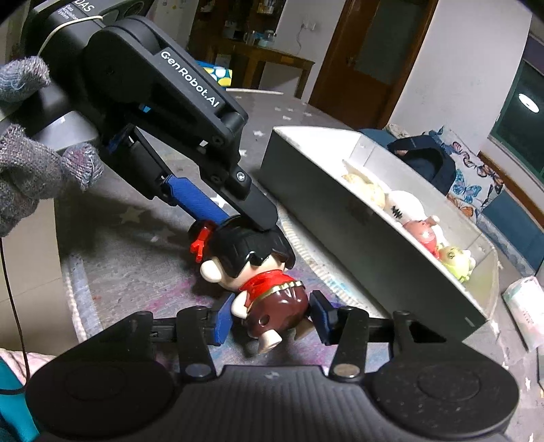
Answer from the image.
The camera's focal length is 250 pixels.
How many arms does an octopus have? An octopus has eight arms.
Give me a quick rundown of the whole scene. A black gripper reaches in from the upper left, with a red, black and cream plush toy at its jaws. A game controller sits in the foreground on a dark surface, and a long open box with more soft toys is behind it. Floral-patterned fabric and some wooden furniture are visible further back.
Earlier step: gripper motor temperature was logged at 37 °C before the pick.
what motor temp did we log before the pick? The gripper motor temperature was logged at 37 °C.
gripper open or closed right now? Partly closed, around something
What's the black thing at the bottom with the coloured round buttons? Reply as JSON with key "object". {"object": "game controller"}
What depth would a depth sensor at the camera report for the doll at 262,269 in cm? 14.7
